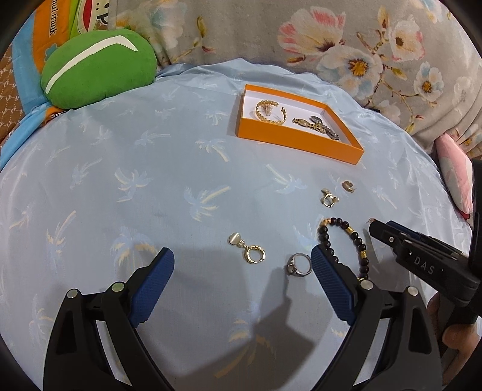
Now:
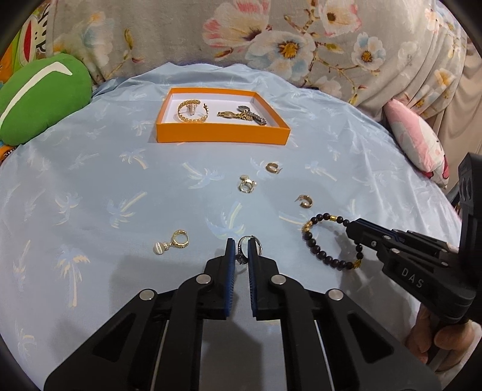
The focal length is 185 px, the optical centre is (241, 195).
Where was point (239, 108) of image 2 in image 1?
[311, 118]
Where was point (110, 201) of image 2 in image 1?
[187, 188]
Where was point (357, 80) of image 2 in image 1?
[415, 109]
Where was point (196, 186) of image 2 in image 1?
[282, 191]
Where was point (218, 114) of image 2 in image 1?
[294, 121]
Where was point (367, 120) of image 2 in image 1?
[419, 151]
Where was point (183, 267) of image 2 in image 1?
[271, 274]
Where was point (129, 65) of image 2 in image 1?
[199, 53]
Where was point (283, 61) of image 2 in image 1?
[351, 78]
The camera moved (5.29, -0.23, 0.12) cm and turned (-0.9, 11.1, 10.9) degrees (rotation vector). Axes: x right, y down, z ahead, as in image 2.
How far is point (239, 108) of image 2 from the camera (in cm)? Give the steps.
Match in image 1: (311, 118)
Lens distortion: too large to triangulate
Depth by eye ≈ 37.0 cm
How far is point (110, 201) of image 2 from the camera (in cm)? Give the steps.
Match in image 1: (187, 188)
Lens distortion: too large to triangulate
Depth by eye ≈ 15.8 cm
